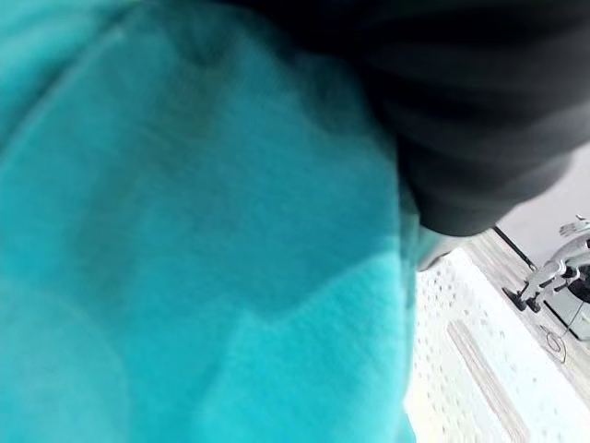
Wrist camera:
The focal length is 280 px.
[INFO] the teal cloth located at (183, 241)–pixel (261, 298) distance: 23 millimeters.
[INFO] pixel (224, 175) depth (from camera): 69 millimeters.
[INFO] pixel (270, 79) camera distance: 68 millimeters.
[INFO] the teal cloth located at (183, 241) depth estimate: 66 millimeters.
[INFO] spatial distance pixel (333, 323) to pixel (270, 79): 61 millimeters.
